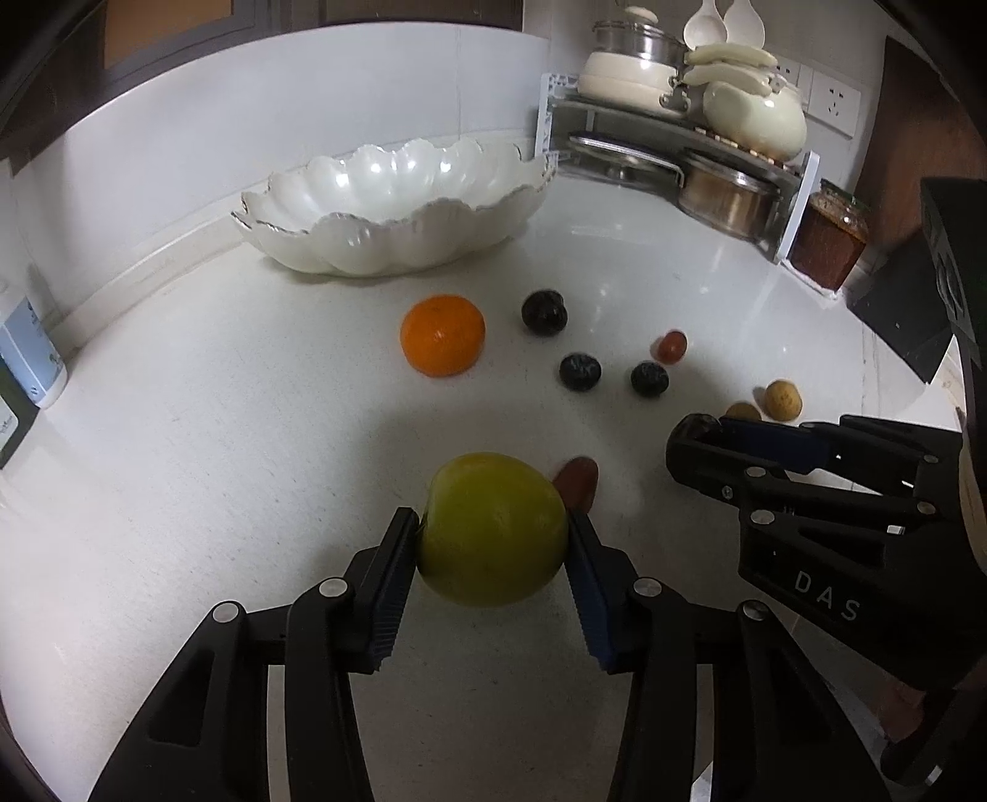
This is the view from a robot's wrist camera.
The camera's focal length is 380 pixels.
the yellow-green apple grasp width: 0.040 m
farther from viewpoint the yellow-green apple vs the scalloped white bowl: the scalloped white bowl
